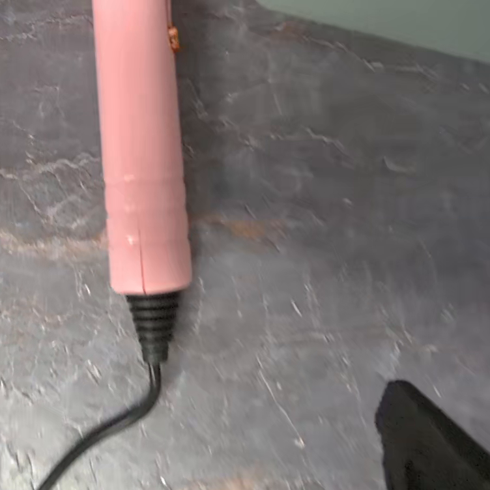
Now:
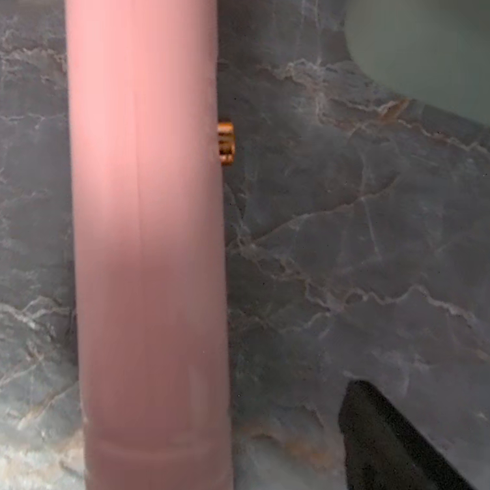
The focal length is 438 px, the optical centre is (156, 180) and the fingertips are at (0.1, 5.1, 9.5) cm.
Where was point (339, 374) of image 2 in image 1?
[259, 182]
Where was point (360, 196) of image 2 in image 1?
[268, 79]
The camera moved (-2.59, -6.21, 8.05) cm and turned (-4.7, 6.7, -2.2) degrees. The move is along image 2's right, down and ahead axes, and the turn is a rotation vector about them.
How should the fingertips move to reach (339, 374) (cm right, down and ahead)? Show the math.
Same point in image 1: (259, 182)
Lens distortion: small
With the camera's turn undone = (259, 182) rotated by (4.7, -6.7, 2.2) degrees = (207, 149)
Shift in y = 149 - 374 = -225 px
Pixels from centre = 149 - 180 = -31 px
Depth = (focal length * move down - pixels from centre * move ahead) / shift = (438 * (-6.21) - (-31) * 8.05) / (-225) = (-2719.98 - (-249.55)) / (-225) = -2470.43 / (-225) = 11.0 cm
Right of the camera ~ 4.6 cm
Down from the camera ~ 4.5 cm
From the fingertips = (right, down, depth) - fingertips = (4.6, 4.5, 11.0) - (0.1, 5.1, 9.5) = (4.5, -0.6, 1.5) cm
Would the fingertips close on that exact spot? no
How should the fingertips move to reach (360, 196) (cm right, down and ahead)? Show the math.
Same point in image 1: (268, 79)
Lens distortion: small
With the camera's turn undone = (268, 79) rotated by (4.7, -6.7, 2.2) degrees = (221, 47)
Shift in y = 47 - 196 = -149 px
Pixels from centre = 47 - 180 = -133 px
Depth = (focal length * move down - pixels from centre * move ahead) / shift = (438 * (-6.21) - (-133) * 8.05) / (-149) = (-2719.98 - (-1070.65)) / (-149) = -1649.33 / (-149) = 11.1 cm
Right of the camera = (x - centre x) * depth / focal length = (360 - 156) * 11.1 / 438 = 5.2 cm
Down from the camera = (y - centre y) * depth / focal length = (196 - 180) * 11.1 / 438 = 0.4 cm
From the fingertips = (right, down, depth) - fingertips = (5.2, 0.4, 11.1) - (0.1, 5.1, 9.5) = (5.1, -4.7, 1.6) cm
Would the fingertips close on that exact spot? no
